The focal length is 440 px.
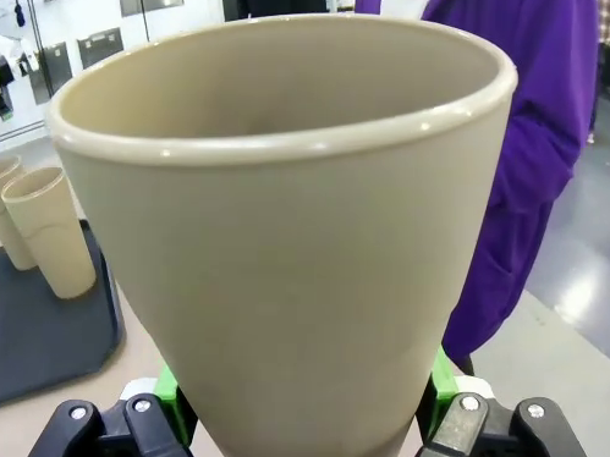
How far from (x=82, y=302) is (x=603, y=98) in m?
4.931

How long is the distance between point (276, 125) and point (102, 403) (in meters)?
0.388

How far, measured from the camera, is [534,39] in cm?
45.9

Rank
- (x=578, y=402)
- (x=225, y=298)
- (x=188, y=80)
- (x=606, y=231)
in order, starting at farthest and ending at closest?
(x=606, y=231), (x=578, y=402), (x=188, y=80), (x=225, y=298)

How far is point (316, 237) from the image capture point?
58mm

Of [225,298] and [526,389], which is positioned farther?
[526,389]

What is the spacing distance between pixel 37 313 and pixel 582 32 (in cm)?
76.9

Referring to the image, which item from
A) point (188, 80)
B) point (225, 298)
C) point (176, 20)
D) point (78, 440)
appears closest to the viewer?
point (225, 298)

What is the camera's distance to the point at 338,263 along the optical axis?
6.1 centimetres

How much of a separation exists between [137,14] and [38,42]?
96.4cm

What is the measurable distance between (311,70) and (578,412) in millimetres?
1548

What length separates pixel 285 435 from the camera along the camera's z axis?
0.304 ft

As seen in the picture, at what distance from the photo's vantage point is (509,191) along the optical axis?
540 millimetres

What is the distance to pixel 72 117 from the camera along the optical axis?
0.074 m

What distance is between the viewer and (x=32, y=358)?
42.9cm

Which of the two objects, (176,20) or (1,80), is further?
(176,20)

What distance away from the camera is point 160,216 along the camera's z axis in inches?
2.28

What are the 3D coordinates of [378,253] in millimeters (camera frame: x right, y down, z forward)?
(10, 4, 62)

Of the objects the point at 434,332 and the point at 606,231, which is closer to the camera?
the point at 434,332

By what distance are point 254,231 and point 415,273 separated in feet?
0.087

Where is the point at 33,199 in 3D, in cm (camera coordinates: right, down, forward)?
(-30.3, -3.1, 43.1)

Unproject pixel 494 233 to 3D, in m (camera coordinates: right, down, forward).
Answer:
(0.289, 0.009, 0.636)

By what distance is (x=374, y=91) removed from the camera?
107 mm
